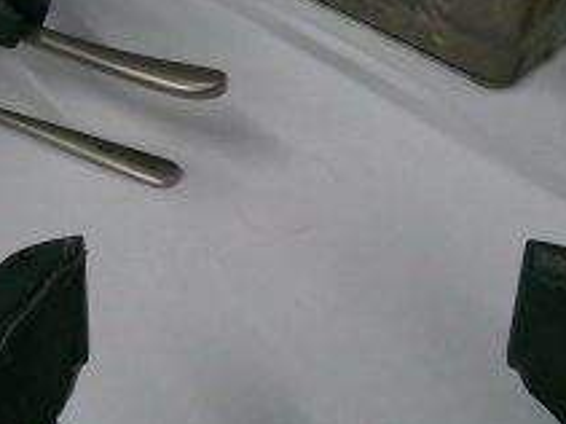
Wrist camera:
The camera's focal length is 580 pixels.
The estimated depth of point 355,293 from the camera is 18.1 cm.
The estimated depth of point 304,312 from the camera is 17.9 cm.
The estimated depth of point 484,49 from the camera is 22.7 cm.
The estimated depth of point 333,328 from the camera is 17.4 cm.
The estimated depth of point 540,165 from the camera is 20.8 cm.
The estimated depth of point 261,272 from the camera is 19.0 cm.
